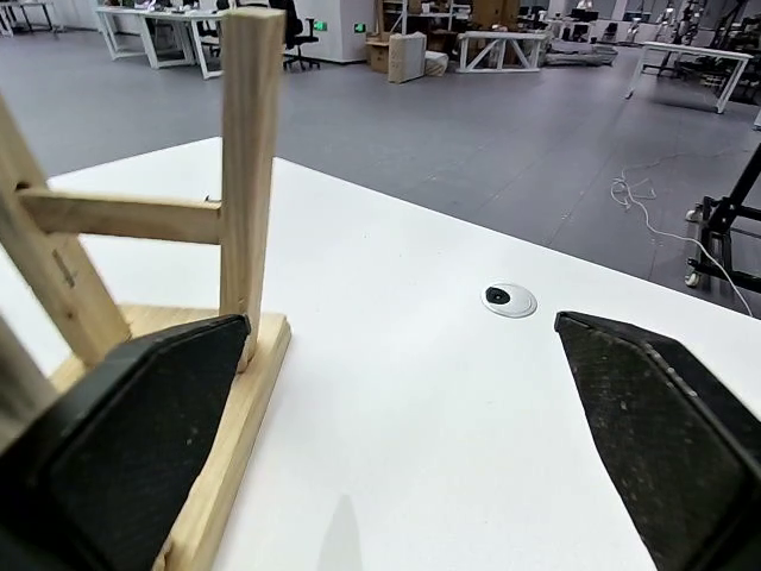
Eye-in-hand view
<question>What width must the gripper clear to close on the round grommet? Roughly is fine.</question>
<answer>6 centimeters</answer>
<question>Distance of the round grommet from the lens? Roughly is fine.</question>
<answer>39 centimeters</answer>
